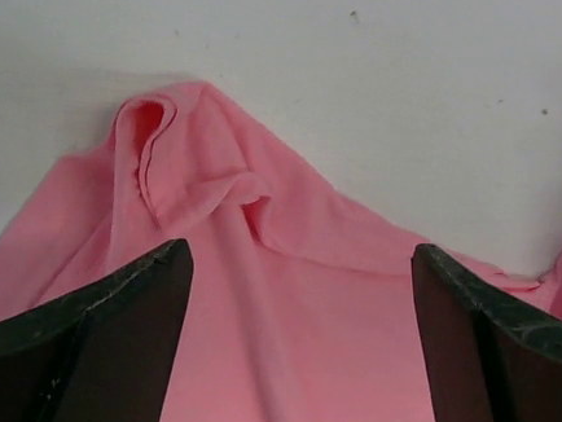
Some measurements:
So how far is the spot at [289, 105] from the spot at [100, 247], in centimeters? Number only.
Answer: 14.4
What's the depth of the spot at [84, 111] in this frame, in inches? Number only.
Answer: 11.0
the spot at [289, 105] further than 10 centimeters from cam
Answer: Yes
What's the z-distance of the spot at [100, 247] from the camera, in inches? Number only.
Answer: 11.3
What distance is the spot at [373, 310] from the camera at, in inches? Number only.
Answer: 14.4
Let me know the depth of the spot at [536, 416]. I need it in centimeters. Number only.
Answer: 6.1
